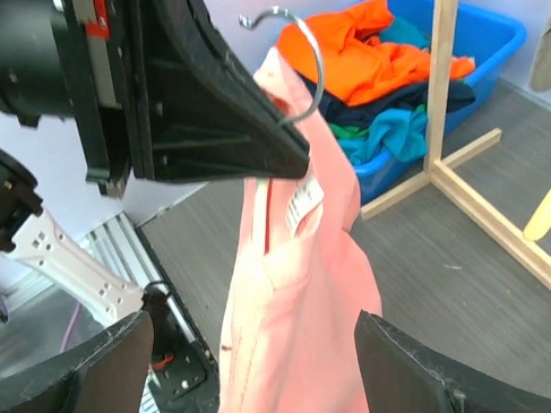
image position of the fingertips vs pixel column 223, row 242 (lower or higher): Lower.
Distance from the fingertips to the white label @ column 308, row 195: 0.11 m.
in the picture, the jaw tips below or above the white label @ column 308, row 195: Below.
